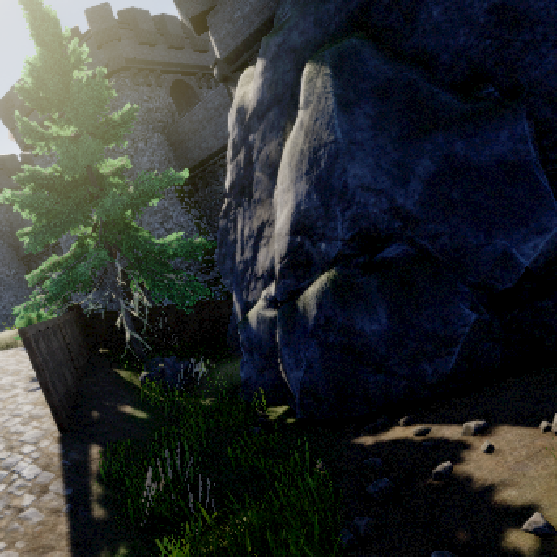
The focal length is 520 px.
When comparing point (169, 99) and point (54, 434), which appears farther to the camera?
point (169, 99)

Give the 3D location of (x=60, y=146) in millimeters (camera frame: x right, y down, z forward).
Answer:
(-5294, -3175, 12132)

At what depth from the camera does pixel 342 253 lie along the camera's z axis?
8.68 m

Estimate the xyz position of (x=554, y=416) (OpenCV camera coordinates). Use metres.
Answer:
(2.84, 1.50, 5.98)

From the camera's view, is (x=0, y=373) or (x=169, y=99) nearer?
(x=0, y=373)

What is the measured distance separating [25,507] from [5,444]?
2092mm

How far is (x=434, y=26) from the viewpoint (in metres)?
9.97

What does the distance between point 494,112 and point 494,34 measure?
1.47 m

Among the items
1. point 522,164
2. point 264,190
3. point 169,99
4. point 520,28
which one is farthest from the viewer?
point 169,99

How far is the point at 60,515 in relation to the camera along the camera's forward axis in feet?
20.5

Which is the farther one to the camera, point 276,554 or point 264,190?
point 264,190

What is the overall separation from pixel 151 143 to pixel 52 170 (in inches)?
607

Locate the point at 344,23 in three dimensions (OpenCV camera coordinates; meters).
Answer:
(1.13, -4.90, 11.06)

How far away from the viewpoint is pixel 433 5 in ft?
33.1

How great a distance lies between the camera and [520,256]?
310 inches

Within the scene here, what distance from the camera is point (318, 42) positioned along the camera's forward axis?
11304 millimetres

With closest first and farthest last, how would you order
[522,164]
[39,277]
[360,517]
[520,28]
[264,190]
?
[360,517], [522,164], [520,28], [264,190], [39,277]

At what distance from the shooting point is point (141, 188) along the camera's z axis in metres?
13.2

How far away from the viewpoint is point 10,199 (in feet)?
41.4

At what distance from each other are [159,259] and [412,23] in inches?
342

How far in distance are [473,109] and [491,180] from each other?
1.28m

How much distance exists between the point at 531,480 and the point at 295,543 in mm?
2319

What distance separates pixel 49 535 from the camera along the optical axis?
590 cm
